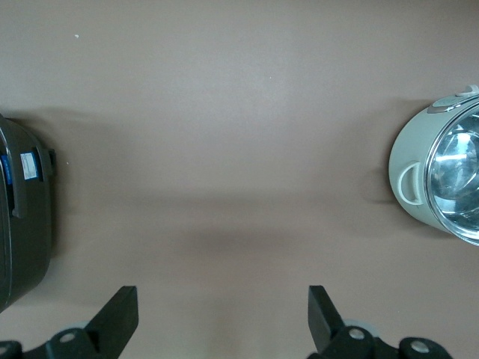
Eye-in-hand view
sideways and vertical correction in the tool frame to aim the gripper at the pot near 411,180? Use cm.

It's 29.1 cm right and 3.8 cm up.

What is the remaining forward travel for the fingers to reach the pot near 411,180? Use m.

About 0.319 m, forward only.

